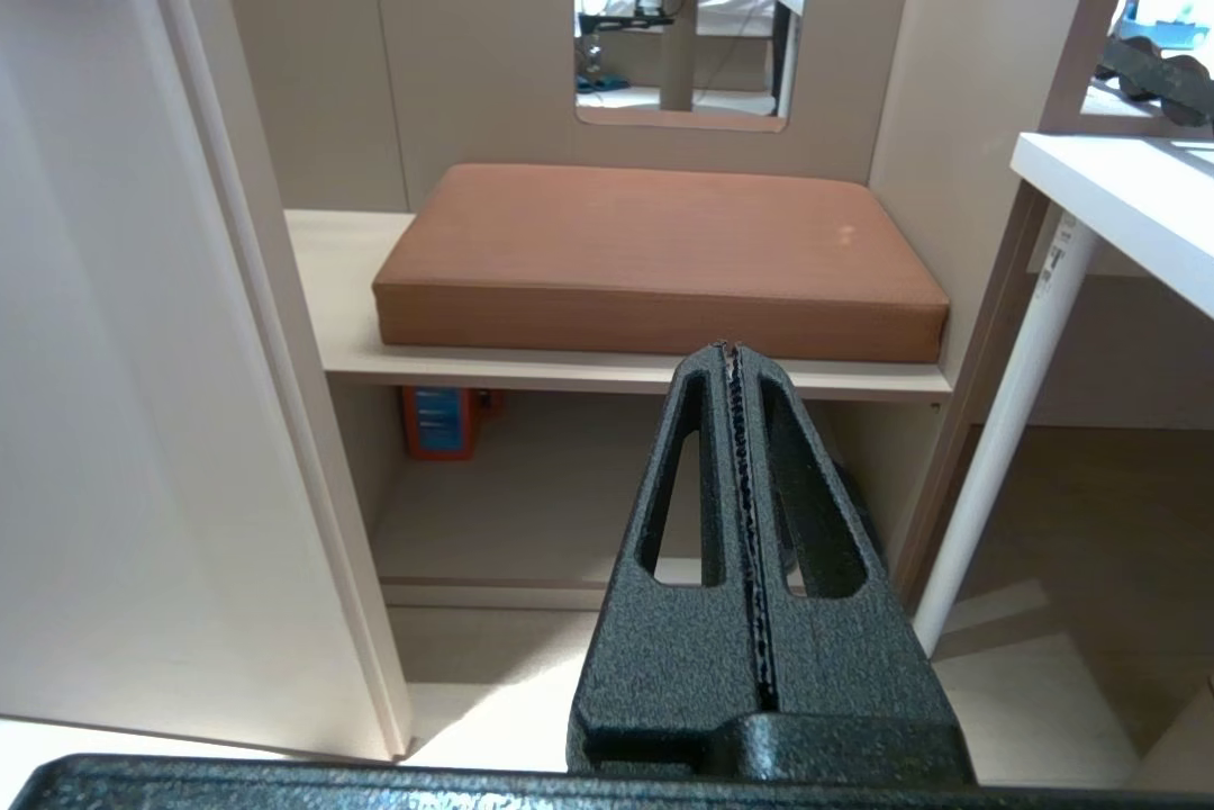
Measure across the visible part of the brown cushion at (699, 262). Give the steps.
Real size ≈ 69.0 cm
Opposite edges: (391, 252), (926, 271)
Size in the image = sqrt((926 - 391)^2 + (271 - 252)^2) = 535 px
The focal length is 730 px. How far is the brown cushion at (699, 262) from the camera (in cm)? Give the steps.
Depth = focal length * real size / size in the image = 730 * 69.0 / 535 = 94.1 cm
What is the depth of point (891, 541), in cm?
108.5
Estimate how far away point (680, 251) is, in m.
0.960
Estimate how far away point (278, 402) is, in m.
0.605
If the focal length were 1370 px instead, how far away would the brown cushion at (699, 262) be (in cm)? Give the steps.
Depth = focal length * real size / size in the image = 1370 * 69.0 / 535 = 176.7 cm
